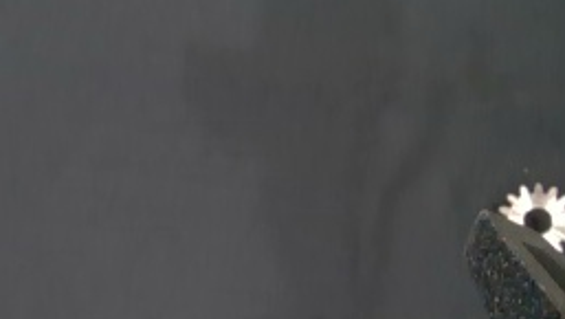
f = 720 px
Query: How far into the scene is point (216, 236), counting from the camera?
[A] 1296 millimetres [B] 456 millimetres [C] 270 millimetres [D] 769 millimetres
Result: B
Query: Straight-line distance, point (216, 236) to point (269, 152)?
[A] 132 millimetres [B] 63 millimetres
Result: B
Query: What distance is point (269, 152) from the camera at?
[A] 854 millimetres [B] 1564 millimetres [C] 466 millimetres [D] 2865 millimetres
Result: C
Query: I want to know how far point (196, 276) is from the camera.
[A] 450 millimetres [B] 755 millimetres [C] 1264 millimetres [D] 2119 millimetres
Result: A
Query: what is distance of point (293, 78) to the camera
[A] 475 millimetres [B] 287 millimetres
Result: A
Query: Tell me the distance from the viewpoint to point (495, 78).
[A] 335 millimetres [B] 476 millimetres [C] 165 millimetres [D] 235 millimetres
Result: B
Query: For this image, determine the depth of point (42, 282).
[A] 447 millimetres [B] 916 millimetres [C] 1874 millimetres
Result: A
